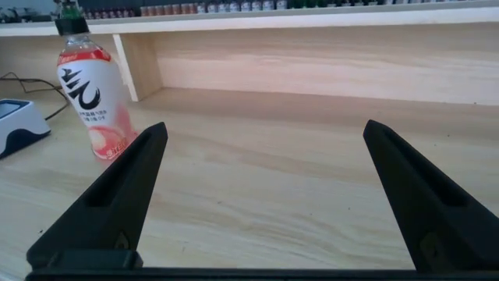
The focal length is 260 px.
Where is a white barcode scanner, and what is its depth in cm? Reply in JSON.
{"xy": [25, 128], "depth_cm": 44.7}
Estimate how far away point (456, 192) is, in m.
0.079
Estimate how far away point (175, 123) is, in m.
0.464
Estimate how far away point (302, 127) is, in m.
0.415
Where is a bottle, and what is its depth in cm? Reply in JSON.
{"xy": [89, 75], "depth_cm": 28.7}
